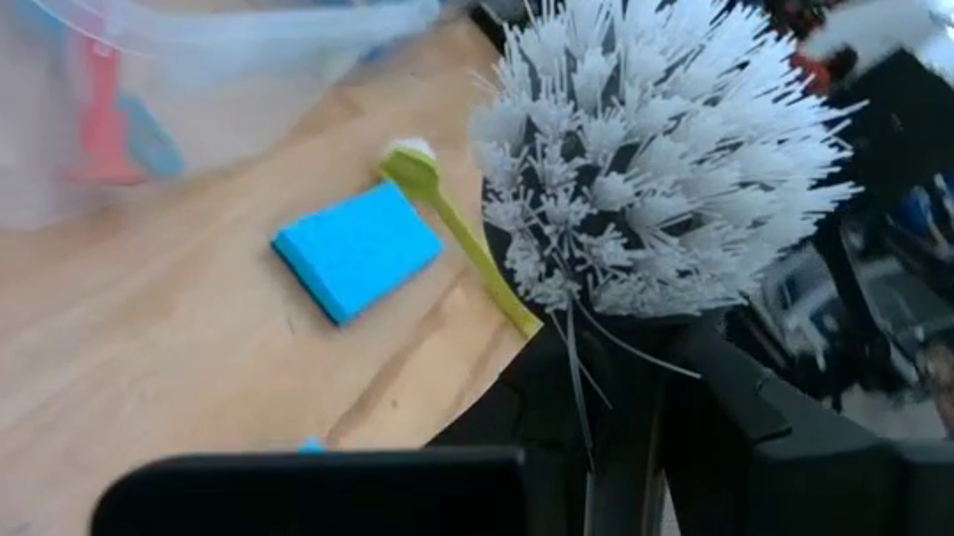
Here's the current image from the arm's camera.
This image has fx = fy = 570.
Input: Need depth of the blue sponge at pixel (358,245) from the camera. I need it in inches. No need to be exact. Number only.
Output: 14
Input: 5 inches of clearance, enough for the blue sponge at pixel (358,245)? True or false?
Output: True.
